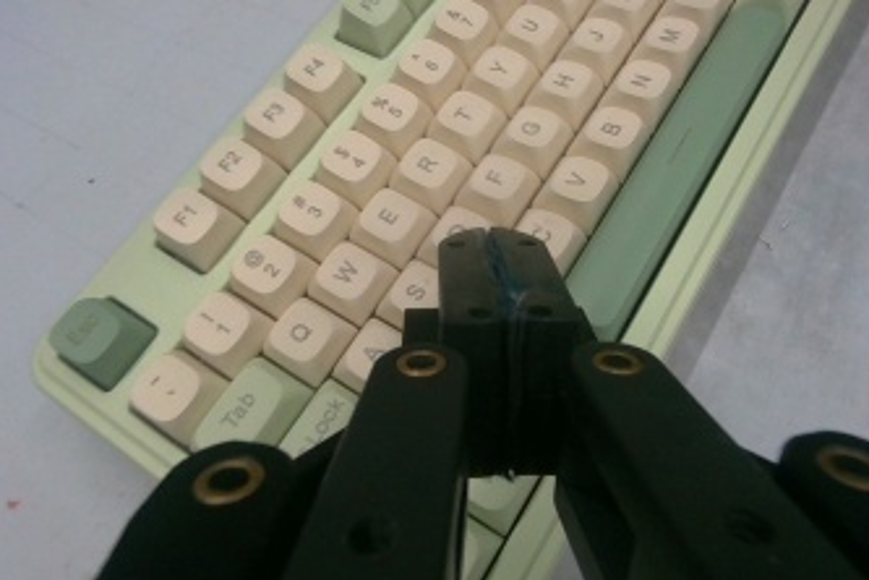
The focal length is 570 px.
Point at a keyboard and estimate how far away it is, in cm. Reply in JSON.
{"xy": [426, 171], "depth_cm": 15.3}
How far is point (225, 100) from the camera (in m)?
0.218
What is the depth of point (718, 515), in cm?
5.3
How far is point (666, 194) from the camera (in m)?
0.143
